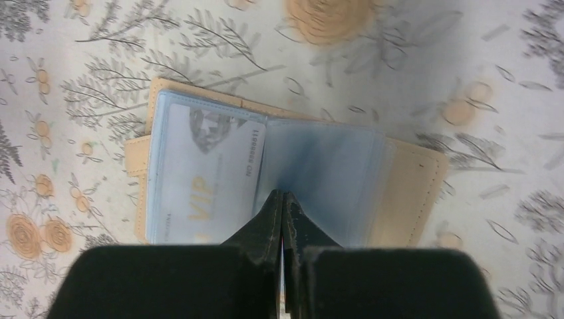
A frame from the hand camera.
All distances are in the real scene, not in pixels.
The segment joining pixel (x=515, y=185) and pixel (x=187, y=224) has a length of 162 millimeters.
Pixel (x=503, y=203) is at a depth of 125 millimeters.
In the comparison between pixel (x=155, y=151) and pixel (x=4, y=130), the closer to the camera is pixel (x=155, y=151).
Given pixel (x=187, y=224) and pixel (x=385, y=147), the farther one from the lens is pixel (x=187, y=224).
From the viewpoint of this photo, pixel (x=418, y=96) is 128 millimeters away.
